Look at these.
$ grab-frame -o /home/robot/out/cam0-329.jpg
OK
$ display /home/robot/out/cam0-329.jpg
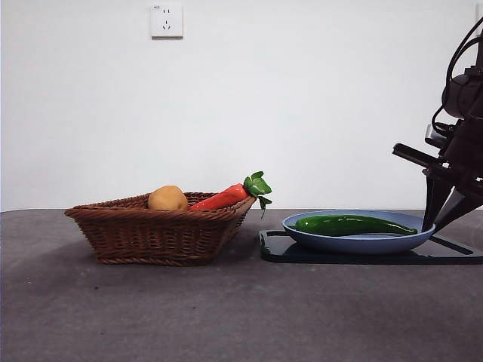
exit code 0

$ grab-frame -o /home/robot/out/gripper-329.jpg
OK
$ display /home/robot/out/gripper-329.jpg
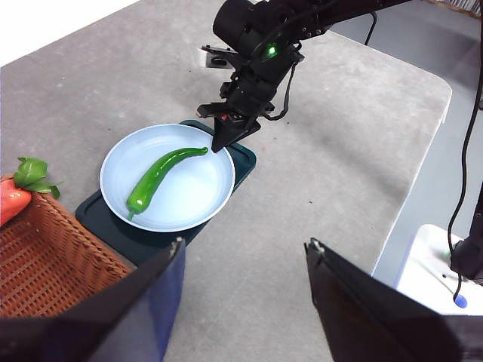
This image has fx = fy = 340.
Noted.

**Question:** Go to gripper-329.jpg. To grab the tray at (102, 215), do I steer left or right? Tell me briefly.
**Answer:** That's left.

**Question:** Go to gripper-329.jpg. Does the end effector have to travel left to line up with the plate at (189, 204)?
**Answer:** Yes

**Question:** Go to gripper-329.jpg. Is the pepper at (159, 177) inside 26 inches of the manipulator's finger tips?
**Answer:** Yes

